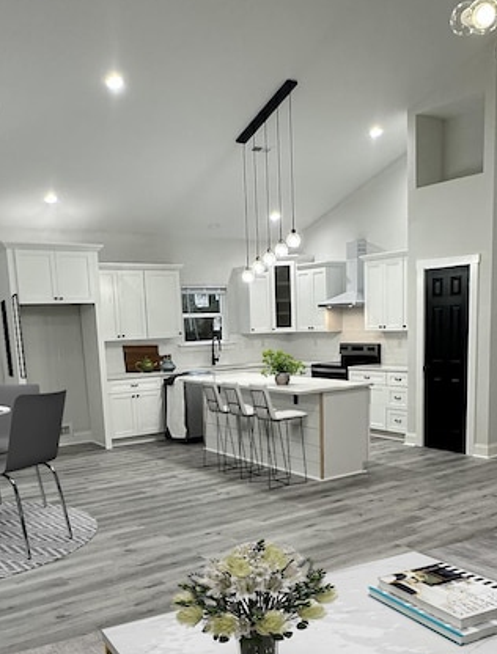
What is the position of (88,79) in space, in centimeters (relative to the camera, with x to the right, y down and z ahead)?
(-132, -202, 575)

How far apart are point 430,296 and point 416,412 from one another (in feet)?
4.22

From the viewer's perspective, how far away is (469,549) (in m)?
3.70

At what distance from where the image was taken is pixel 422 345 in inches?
278

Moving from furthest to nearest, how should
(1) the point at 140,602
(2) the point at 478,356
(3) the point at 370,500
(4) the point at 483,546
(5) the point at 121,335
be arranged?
1. (5) the point at 121,335
2. (2) the point at 478,356
3. (3) the point at 370,500
4. (4) the point at 483,546
5. (1) the point at 140,602

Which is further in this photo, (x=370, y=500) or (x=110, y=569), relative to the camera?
(x=370, y=500)

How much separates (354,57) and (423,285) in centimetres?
237

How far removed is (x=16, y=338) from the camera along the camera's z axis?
6.86m

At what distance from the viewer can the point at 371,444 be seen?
7.19m

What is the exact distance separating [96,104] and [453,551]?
15.8 ft

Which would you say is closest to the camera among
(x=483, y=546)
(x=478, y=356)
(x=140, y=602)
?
(x=140, y=602)

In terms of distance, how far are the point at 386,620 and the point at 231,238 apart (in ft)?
24.9

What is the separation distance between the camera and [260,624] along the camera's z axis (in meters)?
1.51

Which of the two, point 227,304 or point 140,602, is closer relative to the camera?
point 140,602

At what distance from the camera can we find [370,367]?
791cm

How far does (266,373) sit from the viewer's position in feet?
20.6

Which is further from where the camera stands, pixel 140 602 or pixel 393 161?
pixel 393 161

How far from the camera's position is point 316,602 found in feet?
5.34

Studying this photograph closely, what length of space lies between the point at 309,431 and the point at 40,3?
3855 millimetres

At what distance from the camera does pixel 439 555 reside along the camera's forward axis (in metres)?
3.66

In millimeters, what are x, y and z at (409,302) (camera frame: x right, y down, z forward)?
(1814, -234, 7210)

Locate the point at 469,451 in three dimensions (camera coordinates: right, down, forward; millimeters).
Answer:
(2298, 1317, 6451)

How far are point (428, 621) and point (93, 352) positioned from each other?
6323 mm
